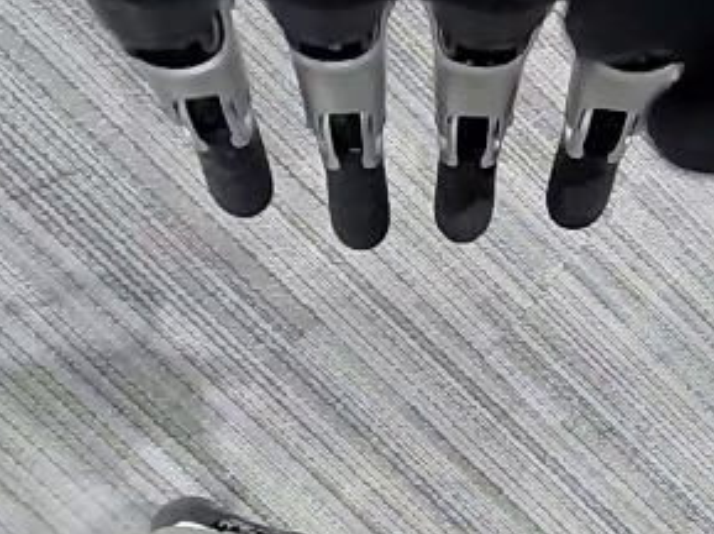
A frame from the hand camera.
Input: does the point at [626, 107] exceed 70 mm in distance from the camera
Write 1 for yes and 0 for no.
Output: 1
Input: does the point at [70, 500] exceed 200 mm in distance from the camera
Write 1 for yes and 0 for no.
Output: 1
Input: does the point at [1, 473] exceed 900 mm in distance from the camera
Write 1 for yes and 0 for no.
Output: 0
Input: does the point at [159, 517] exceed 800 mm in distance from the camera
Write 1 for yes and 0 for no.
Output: 0
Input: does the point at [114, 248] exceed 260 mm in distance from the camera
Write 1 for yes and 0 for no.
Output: 1
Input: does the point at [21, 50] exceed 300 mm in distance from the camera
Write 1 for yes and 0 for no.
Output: 1
